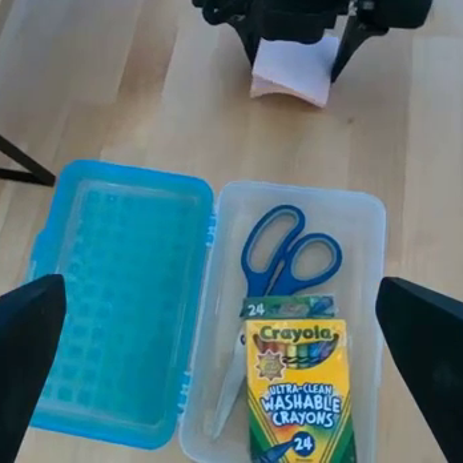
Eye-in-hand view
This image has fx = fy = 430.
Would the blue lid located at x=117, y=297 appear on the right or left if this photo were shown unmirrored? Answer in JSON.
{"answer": "left"}
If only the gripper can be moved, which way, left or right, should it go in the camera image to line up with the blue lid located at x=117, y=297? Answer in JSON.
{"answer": "left"}
